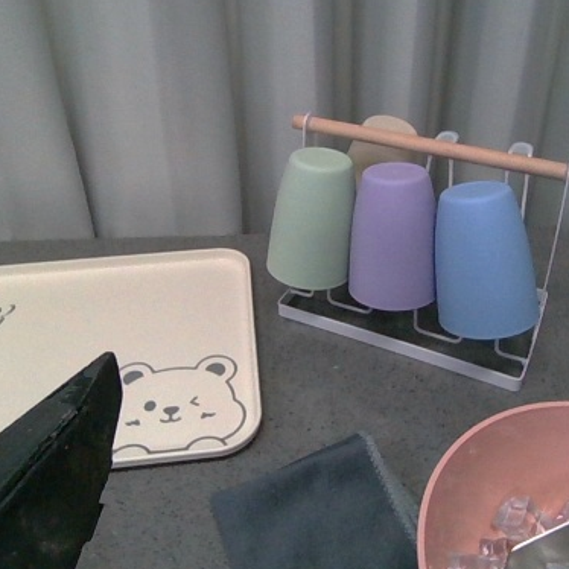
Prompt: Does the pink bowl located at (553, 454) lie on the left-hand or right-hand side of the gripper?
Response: Looks like right.

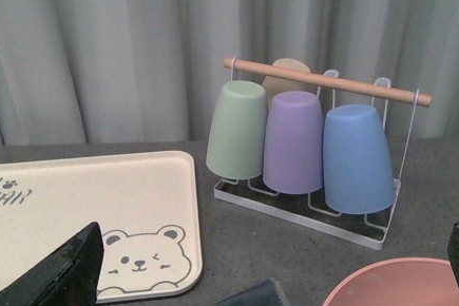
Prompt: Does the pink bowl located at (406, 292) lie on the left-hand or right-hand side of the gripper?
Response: Looks like right.

